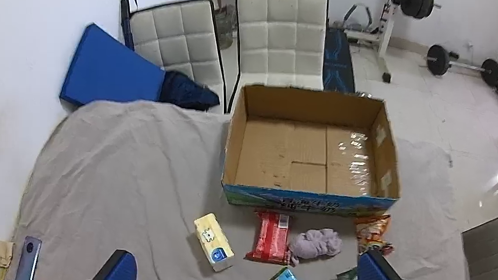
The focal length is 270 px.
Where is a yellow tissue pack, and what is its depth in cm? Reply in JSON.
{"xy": [213, 242], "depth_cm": 43.8}
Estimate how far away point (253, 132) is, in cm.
63.1
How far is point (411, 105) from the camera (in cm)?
162.1
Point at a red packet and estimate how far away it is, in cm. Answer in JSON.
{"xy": [271, 237], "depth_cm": 47.8}
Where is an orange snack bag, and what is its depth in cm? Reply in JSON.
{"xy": [373, 233], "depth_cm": 47.5}
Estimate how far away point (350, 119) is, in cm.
59.1
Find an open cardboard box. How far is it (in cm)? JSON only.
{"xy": [309, 146], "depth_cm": 60.4}
